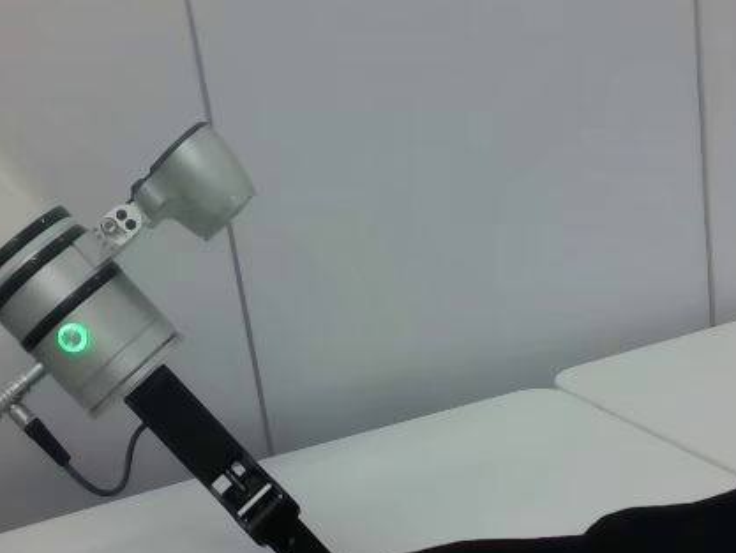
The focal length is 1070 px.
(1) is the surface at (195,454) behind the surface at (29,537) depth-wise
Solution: no
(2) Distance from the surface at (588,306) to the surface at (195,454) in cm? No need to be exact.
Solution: 51 cm
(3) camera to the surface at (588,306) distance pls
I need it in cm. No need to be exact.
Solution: 91 cm
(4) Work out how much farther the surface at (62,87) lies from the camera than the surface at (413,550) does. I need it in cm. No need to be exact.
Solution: 15 cm
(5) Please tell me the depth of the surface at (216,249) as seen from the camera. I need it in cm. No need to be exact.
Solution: 81 cm
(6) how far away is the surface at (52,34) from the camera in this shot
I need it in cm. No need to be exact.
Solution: 75 cm
